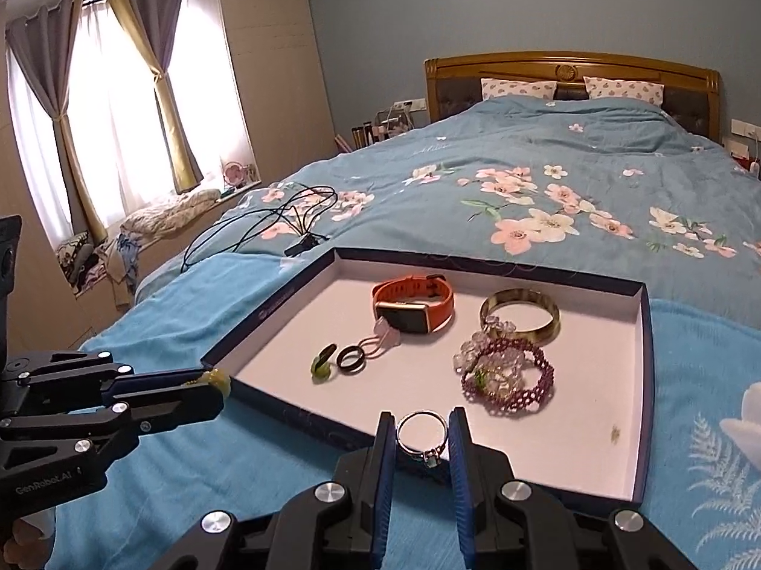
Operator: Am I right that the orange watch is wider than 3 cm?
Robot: yes
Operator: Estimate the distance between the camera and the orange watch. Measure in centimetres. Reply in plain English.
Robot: I'd say 28.3 cm.
